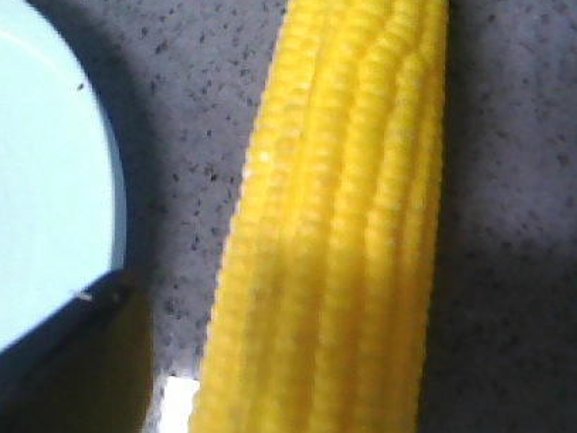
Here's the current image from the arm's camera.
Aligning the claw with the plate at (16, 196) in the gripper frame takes 11 cm left and 3 cm down.
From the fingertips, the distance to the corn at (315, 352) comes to 4 cm.
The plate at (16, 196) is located 15 cm from the end effector's fingertips.
